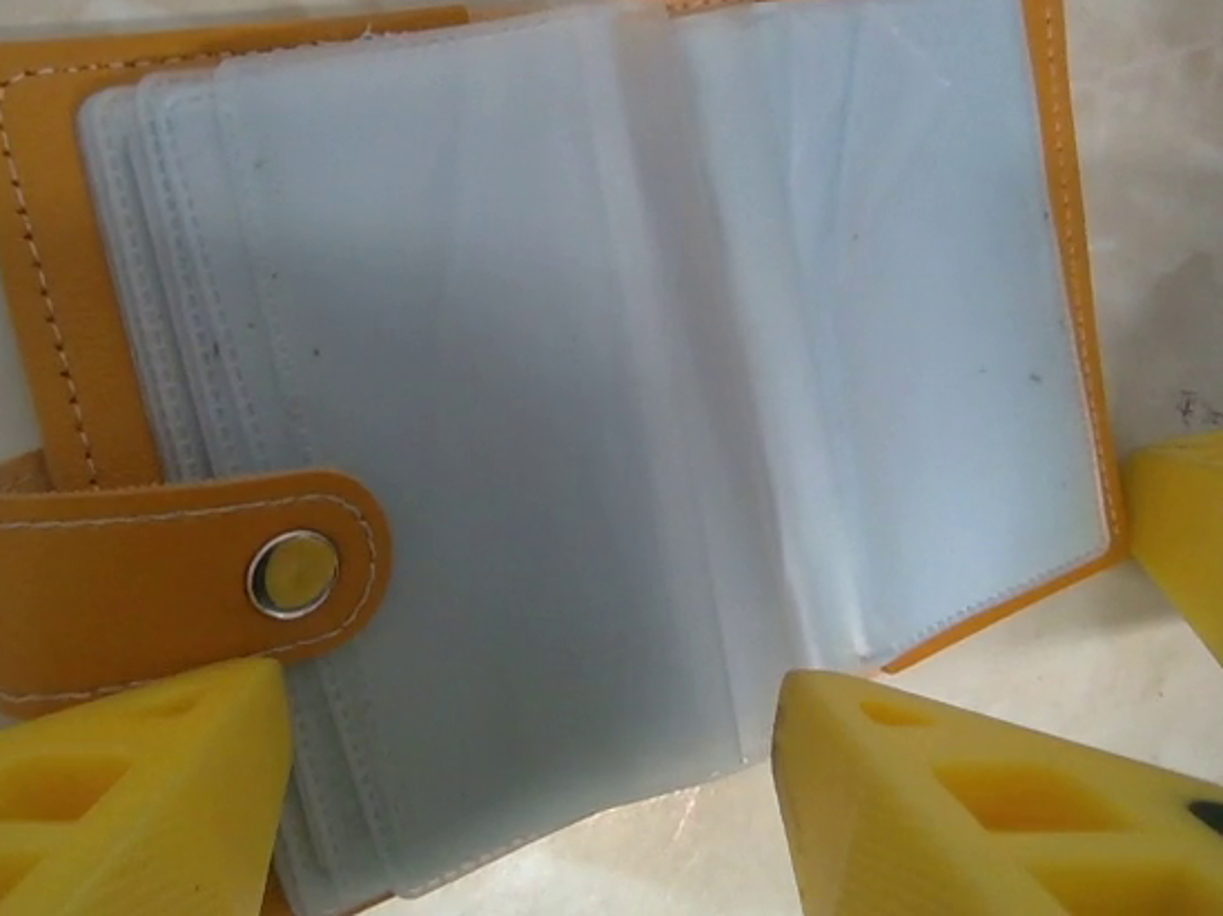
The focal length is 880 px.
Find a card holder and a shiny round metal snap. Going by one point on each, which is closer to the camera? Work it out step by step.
Card holder: at (787, 125), depth ~ 12.3 cm
Shiny round metal snap: at (290, 576), depth ~ 9.0 cm
Compare the depths: 9.0 < 12.3
Closer to the camera: shiny round metal snap
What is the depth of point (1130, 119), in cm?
16.2
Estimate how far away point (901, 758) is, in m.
0.070
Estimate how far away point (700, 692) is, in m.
0.110
